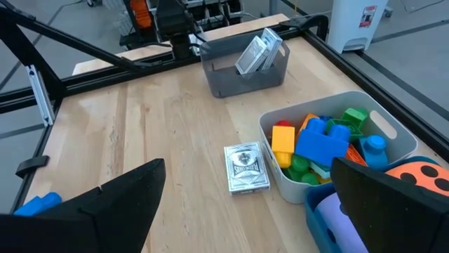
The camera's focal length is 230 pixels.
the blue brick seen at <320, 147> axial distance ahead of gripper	18.6 centimetres
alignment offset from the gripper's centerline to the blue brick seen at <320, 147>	11.9 centimetres to the right / 7.8 centimetres down
